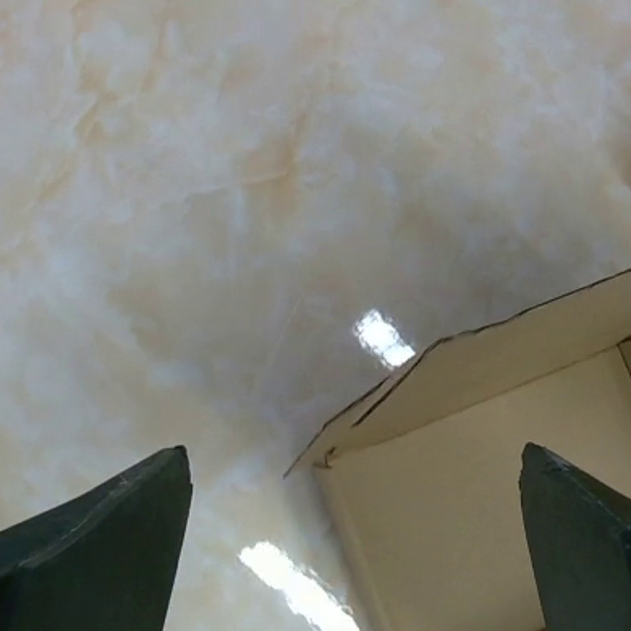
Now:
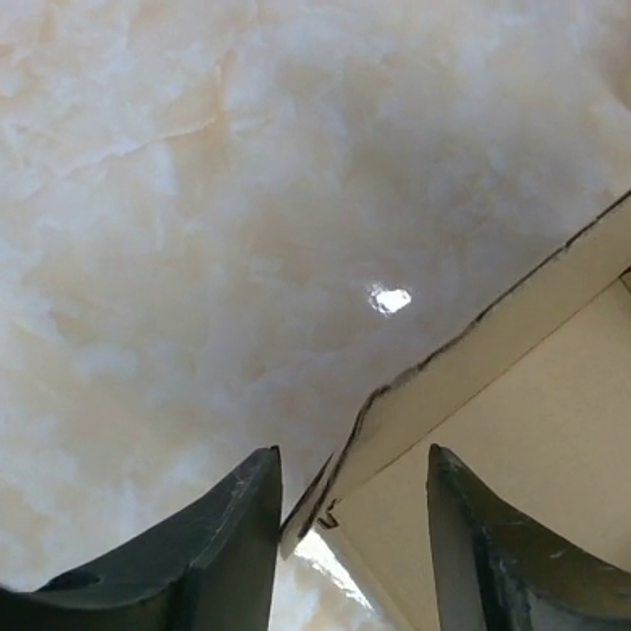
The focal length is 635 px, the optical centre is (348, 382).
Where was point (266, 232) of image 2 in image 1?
[322, 272]
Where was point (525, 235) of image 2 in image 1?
[541, 294]
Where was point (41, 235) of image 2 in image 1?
[129, 258]
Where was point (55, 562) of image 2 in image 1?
hidden
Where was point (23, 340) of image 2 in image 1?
[106, 349]
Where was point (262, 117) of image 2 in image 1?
[327, 173]
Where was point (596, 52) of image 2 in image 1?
[610, 143]
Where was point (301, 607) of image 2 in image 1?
[328, 606]
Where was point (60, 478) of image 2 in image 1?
hidden
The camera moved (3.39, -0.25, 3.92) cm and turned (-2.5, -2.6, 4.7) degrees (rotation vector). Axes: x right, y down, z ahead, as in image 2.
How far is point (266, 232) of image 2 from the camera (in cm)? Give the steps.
In image 1: (322, 272)
Lens distortion: small
With the camera's turn undone = (322, 272) rotated by (2.5, 2.6, -4.7) degrees = (341, 245)
Parallax in x = 341 - 266 = 75 px
Pixels from centre = 341 - 348 = -7 px
Depth = (focal length * move right - pixels from centre * move ahead) / parallax = (635 * 3.39 - (-7) * 3.92) / 75 = (2152.65 - (-27.44)) / 75 = 2180.09 / 75 = 29.1 cm
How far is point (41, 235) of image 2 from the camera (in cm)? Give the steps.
In image 1: (129, 258)
Lens distortion: small
With the camera's turn undone = (129, 258) rotated by (2.5, 2.6, -4.7) degrees = (149, 248)
Parallax in x = 149 - 41 = 108 px
Pixels from centre = 149 - 348 = -199 px
Depth = (focal length * move right - pixels from centre * move ahead) / parallax = (635 * 3.39 - (-199) * 3.92) / 108 = (2152.65 - (-780.08)) / 108 = 2932.73 / 108 = 27.2 cm
